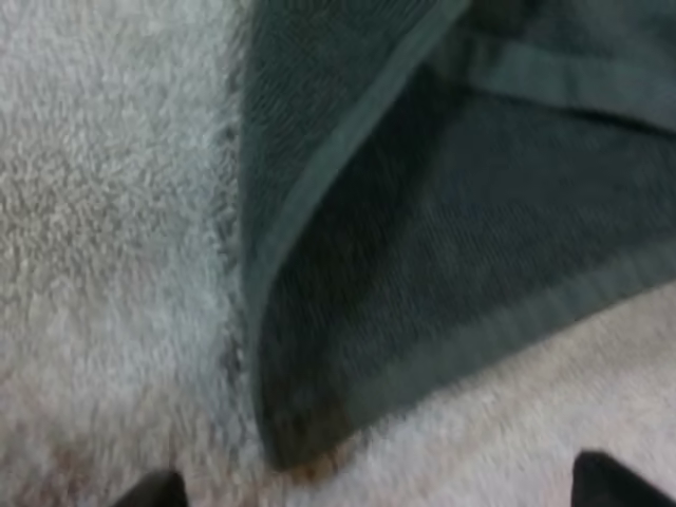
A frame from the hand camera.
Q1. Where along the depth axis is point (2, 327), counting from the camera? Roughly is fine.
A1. Somewhere near 14 cm.

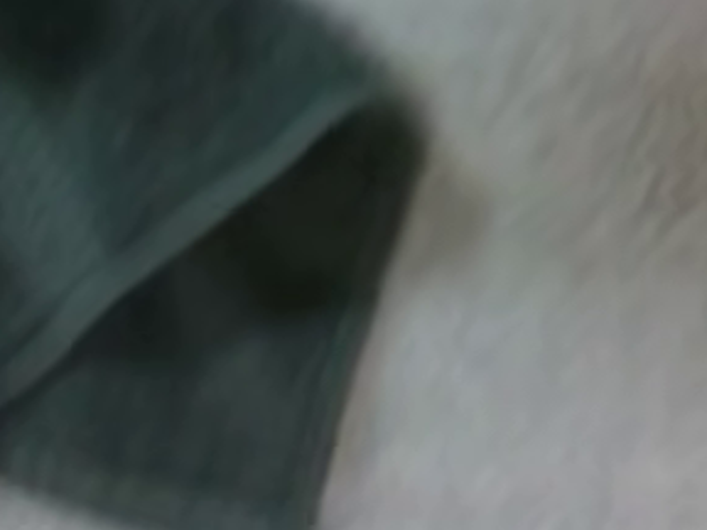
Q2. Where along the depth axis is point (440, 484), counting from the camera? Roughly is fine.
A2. Somewhere near 34 cm.

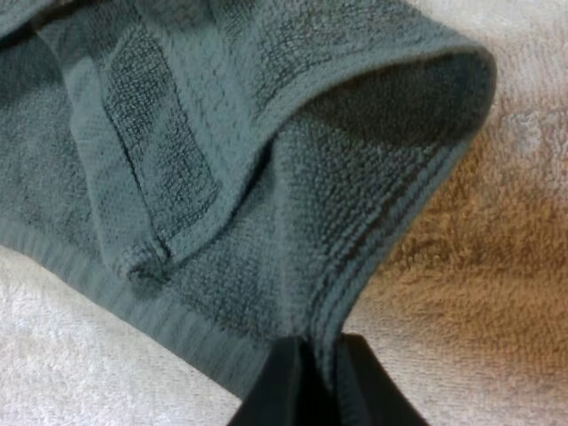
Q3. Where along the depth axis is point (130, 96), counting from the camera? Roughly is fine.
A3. Somewhere near 17 cm.

